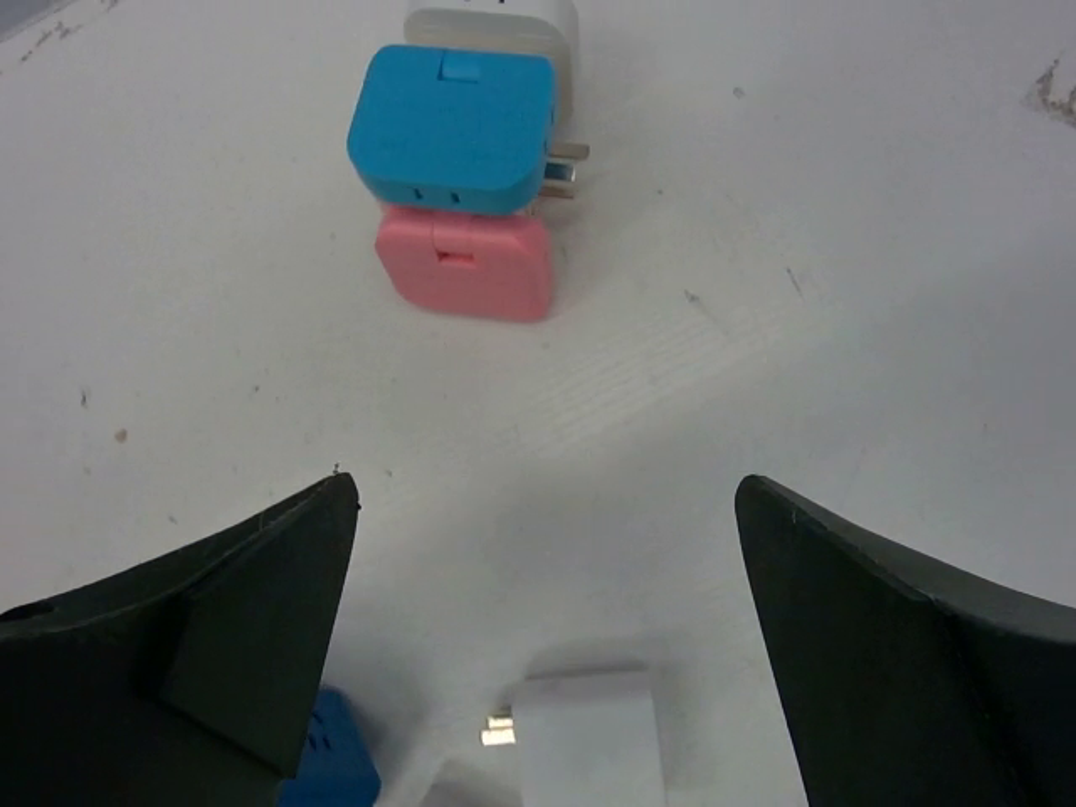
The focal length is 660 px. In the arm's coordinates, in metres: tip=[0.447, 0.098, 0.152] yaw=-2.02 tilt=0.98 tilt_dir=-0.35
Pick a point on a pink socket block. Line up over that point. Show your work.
Pink socket block: pixel (464, 264)
Going straight down, the gripper lands at: (593, 487)
Error right in the image ~ -0.043 m
Error up in the image ~ 0.082 m
Image right, in the arm's axes = (cos(yaw), sin(yaw)) = (cos(-2.02), sin(-2.02)) = (-0.434, -0.901)
Image up, in the arm's axes = (-sin(yaw), cos(yaw)) = (0.901, -0.434)
Move = error right * image right + error up * image up = -0.043 * (-0.434, -0.901) + 0.082 * (0.901, -0.434) = (0.093, 0.003) m
New position = tip + move = (0.447, 0.098) + (0.093, 0.003) = (0.540, 0.101) m
Length of the move = sqrt(0.093**2 + 0.003**2) = 0.093 m
Lined up before moving (within 0.02 m)? 0.093 >= 0.02, so no
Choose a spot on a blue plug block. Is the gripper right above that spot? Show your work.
Blue plug block: pixel (338, 774)
Going straight down, the gripper lands at: (593, 487)
Error right in the image ~ -0.091 m
Error up in the image ~ -0.106 m
Image right, in the arm's axes = (cos(yaw), sin(yaw)) = (cos(-2.02), sin(-2.02)) = (-0.434, -0.901)
Image up, in the arm's axes = (-sin(yaw), cos(yaw)) = (0.901, -0.434)
Move = error right * image right + error up * image up = -0.091 * (-0.434, -0.901) + (-0.106) * (0.901, -0.434) = (-0.056, 0.128) m
New position = tip + move = (0.447, 0.098) + (-0.056, 0.128) = (0.391, 0.226) m
Length of the move = sqrt((-0.056)**2 + 0.128**2) = 0.140 m
Lined up (within 0.02 m)? 0.140 >= 0.02, so no
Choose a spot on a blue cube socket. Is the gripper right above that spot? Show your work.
Blue cube socket: pixel (449, 133)
Going straight down, the gripper lands at: (593, 487)
Error right in the image ~ -0.038 m
Error up in the image ~ 0.111 m
Image right, in the arm's axes = (cos(yaw), sin(yaw)) = (cos(-2.02), sin(-2.02)) = (-0.434, -0.901)
Image up, in the arm's axes = (-sin(yaw), cos(yaw)) = (0.901, -0.434)
Move = error right * image right + error up * image up = -0.038 * (-0.434, -0.901) + 0.111 * (0.901, -0.434) = (0.117, -0.014) m
New position = tip + move = (0.447, 0.098) + (0.117, -0.014) = (0.564, 0.084) m
Length of the move = sqrt(0.117**2 + (-0.014)**2) = 0.118 m
Lined up (within 0.02 m)? 0.118 >= 0.02, so no
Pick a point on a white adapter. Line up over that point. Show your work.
White adapter: pixel (584, 732)
Going straight down, the gripper lands at: (593, 487)
Error right in the image ~ -0.002 m
Error up in the image ~ -0.093 m
Image right, in the arm's axes = (cos(yaw), sin(yaw)) = (cos(-2.02), sin(-2.02)) = (-0.434, -0.901)
Image up, in the arm's axes = (-sin(yaw), cos(yaw)) = (0.901, -0.434)
Move = error right * image right + error up * image up = -0.002 * (-0.434, -0.901) + (-0.093) * (0.901, -0.434) = (-0.083, 0.042) m
New position = tip + move = (0.447, 0.098) + (-0.083, 0.042) = (0.364, 0.140) m
Length of the move = sqrt((-0.083)**2 + 0.042**2) = 0.093 m
Lined up before moving (within 0.02 m)? 0.093 >= 0.02, so no
